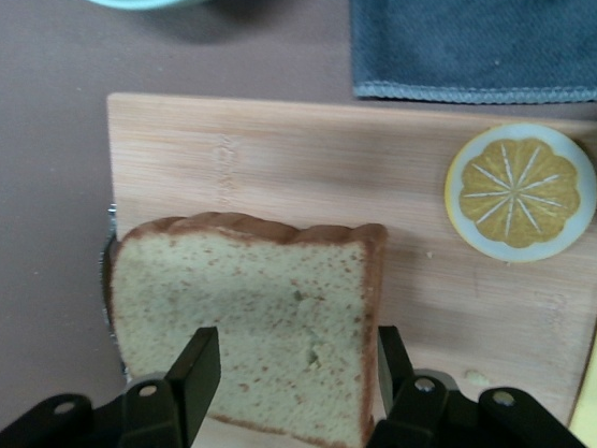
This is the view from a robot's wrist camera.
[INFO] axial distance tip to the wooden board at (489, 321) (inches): 1
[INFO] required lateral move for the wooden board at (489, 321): right
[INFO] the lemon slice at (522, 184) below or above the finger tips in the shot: above
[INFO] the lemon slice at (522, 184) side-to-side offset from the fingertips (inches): 4 right
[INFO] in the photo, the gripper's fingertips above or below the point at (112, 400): above
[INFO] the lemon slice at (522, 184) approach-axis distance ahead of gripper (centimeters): 1
